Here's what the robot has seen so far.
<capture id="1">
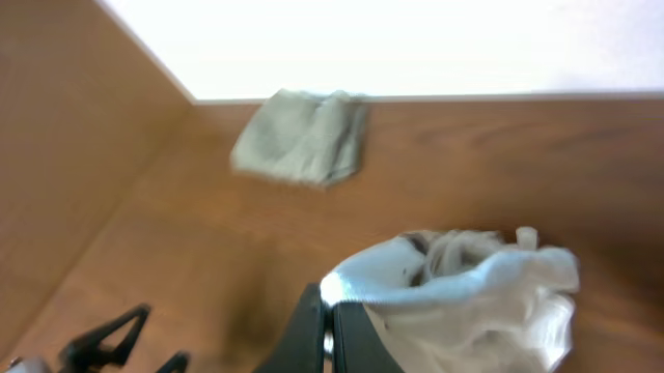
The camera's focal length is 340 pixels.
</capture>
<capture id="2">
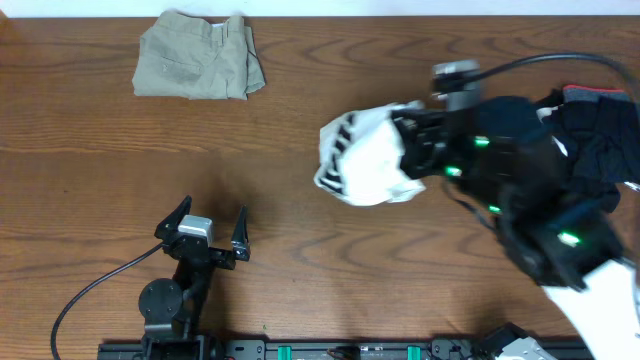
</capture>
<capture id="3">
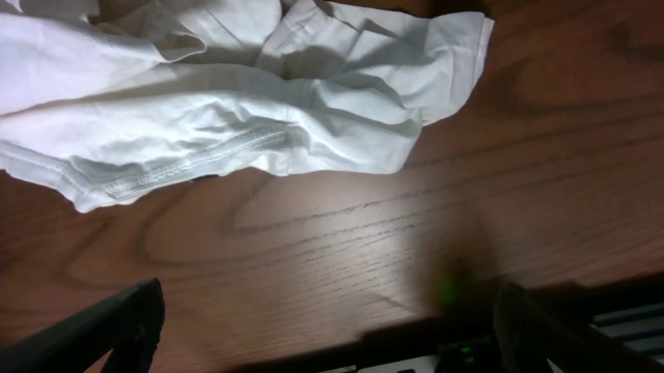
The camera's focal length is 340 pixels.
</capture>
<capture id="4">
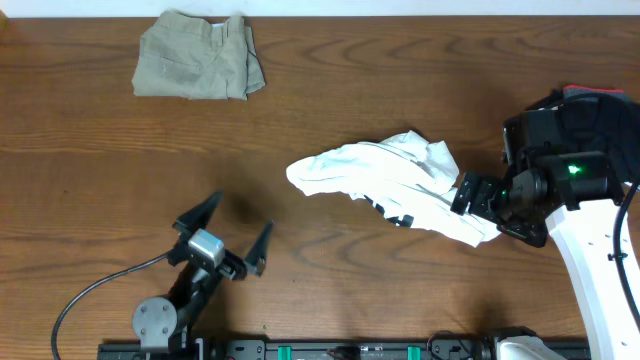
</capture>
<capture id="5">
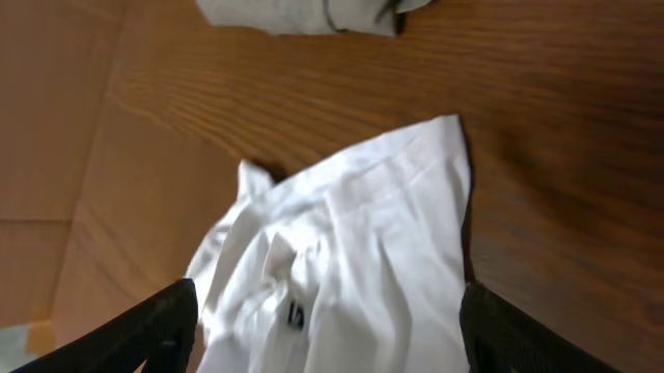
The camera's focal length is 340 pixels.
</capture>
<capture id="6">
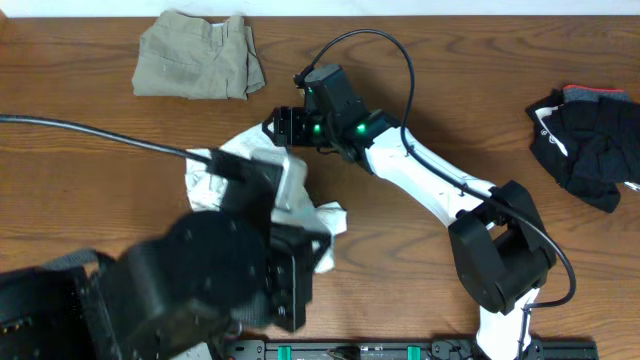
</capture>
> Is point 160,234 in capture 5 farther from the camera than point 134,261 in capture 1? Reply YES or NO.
NO
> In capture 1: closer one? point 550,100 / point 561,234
point 561,234
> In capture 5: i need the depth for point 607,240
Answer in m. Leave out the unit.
0.157
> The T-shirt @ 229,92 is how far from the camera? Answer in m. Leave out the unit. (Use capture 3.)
0.188
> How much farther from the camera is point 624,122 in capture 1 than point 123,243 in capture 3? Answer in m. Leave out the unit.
0.149
